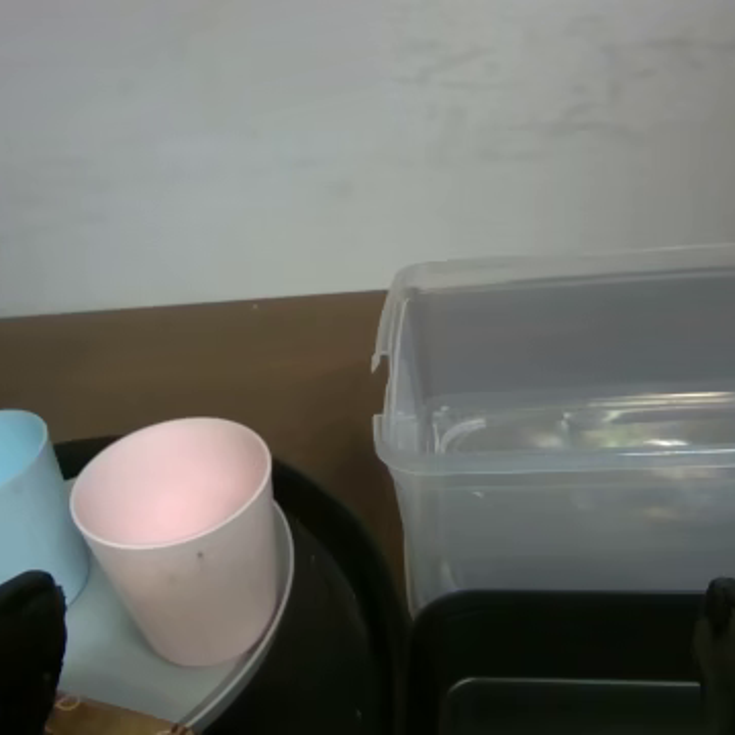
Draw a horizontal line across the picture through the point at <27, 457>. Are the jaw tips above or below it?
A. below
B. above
A. below
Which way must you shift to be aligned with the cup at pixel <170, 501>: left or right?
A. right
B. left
B. left
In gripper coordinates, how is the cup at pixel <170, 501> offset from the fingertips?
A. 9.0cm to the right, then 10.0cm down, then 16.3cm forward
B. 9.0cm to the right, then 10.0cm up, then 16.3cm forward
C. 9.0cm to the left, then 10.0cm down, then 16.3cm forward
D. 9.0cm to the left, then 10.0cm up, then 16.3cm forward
C. 9.0cm to the left, then 10.0cm down, then 16.3cm forward
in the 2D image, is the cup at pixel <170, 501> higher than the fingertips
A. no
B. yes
B. yes
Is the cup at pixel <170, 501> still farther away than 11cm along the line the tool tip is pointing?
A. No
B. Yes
B. Yes
